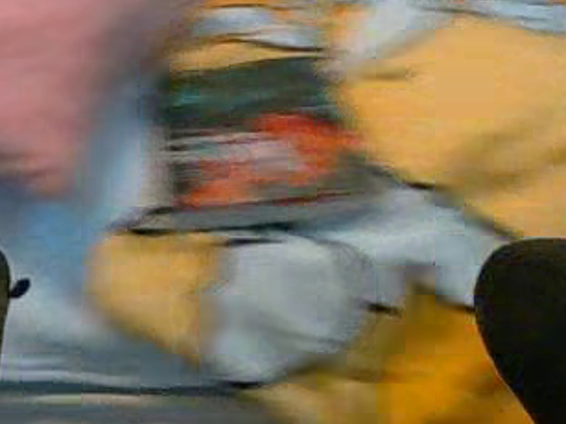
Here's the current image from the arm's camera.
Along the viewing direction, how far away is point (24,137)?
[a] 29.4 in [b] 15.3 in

[b]

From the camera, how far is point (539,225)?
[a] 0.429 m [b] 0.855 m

[a]

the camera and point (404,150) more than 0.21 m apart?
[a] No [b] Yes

[b]

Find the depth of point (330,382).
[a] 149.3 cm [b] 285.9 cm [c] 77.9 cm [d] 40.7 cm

[d]

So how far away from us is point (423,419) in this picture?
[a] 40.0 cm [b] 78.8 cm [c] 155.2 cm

[a]

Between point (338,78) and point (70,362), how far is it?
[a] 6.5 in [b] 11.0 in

[b]

